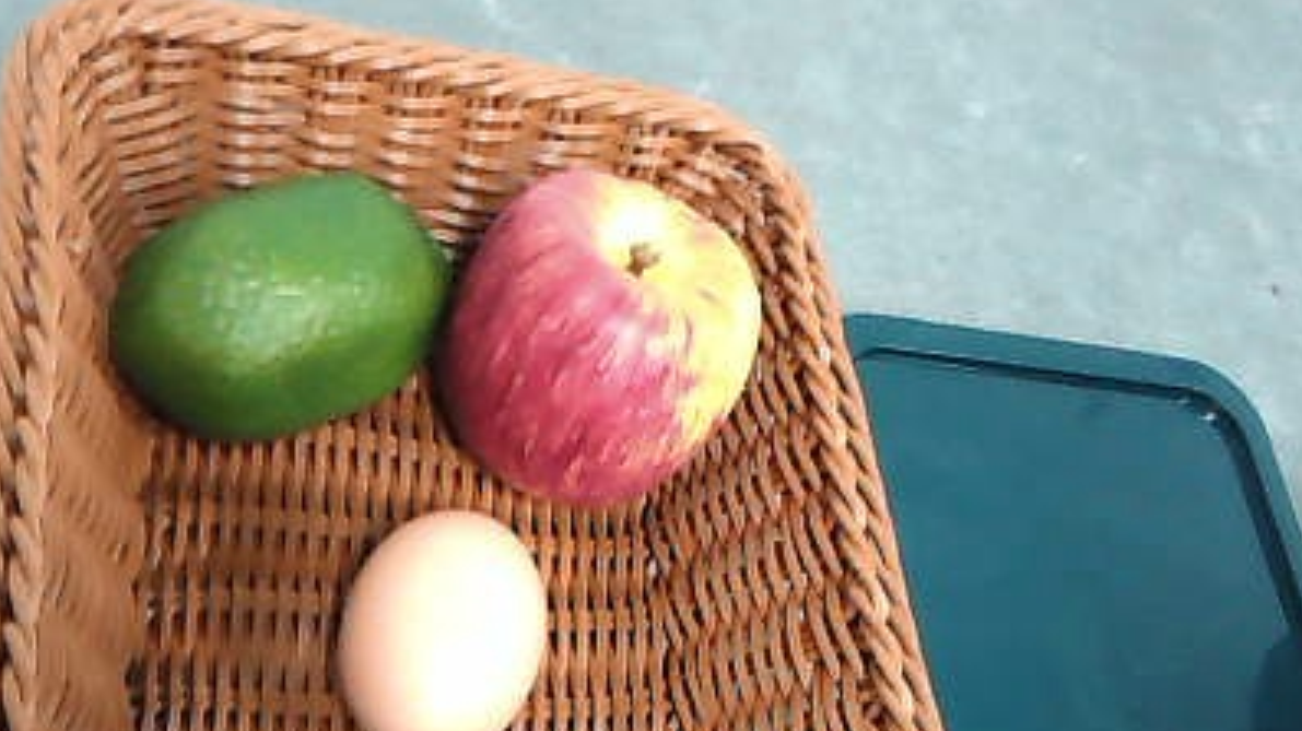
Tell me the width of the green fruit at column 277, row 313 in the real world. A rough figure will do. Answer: My estimate is 2 inches.
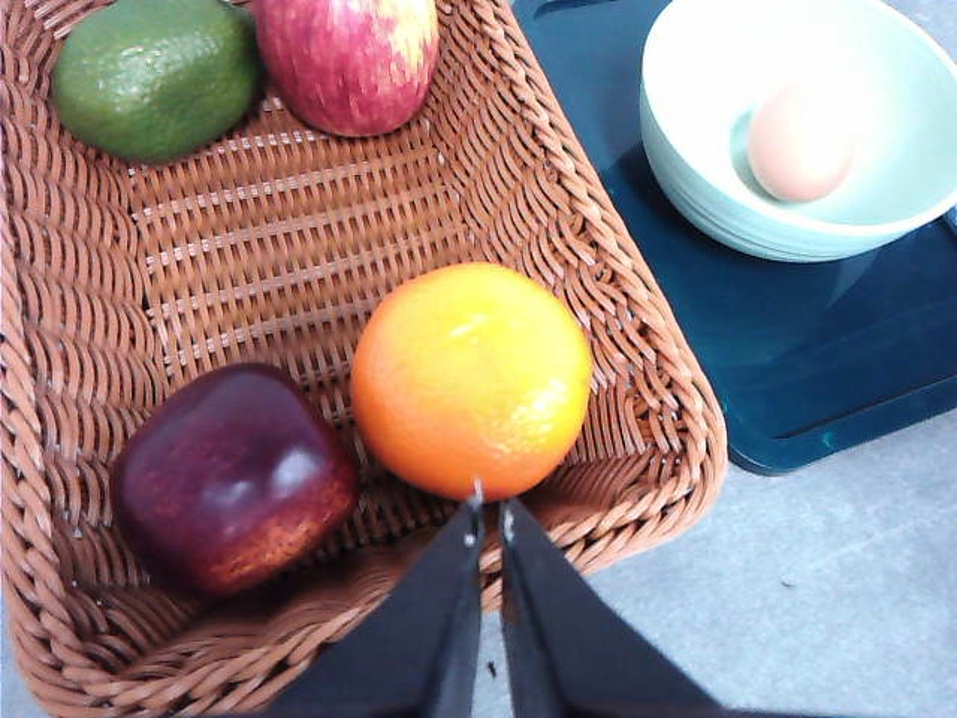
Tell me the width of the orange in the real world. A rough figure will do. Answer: My estimate is 3 inches.
